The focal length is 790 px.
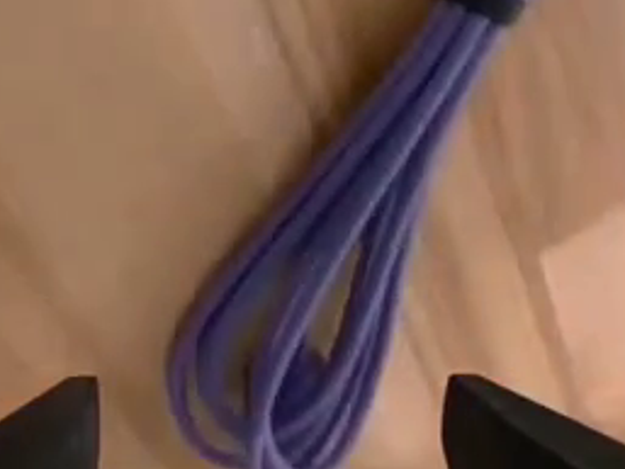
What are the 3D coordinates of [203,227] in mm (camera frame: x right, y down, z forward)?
(-19, -1, 131)

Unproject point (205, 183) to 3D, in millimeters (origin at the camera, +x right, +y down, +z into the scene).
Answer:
(-18, -8, 128)

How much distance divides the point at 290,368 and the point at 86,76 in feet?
0.215

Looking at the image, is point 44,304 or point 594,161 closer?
point 44,304

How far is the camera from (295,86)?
0.416ft

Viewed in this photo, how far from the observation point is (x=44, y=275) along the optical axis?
4.86 inches

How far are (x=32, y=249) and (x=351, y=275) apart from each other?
5.7 cm

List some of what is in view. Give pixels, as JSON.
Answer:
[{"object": "smooth lilac cable", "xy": [390, 246]}]

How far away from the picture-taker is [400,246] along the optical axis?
0.140 meters

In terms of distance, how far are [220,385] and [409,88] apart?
6.2 centimetres

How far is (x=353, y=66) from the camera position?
13.0 cm

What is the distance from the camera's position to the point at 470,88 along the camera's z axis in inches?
5.17

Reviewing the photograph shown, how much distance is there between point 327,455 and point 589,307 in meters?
0.066

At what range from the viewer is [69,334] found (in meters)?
0.129

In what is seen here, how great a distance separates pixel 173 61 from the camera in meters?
0.117

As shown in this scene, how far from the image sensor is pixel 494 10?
0.413 feet

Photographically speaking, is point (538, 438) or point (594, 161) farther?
point (594, 161)
